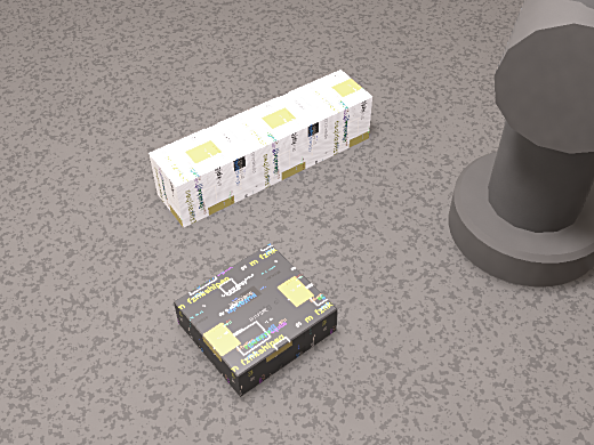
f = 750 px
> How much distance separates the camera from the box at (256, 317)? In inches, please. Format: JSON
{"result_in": 19.3}
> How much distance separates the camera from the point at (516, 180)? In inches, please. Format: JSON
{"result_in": 19.9}
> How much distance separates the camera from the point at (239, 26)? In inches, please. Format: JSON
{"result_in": 29.8}
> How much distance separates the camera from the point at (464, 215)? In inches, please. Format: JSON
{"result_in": 21.3}
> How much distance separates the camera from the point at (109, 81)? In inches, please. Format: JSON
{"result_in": 27.6}
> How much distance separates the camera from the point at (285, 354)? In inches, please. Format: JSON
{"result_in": 19.1}
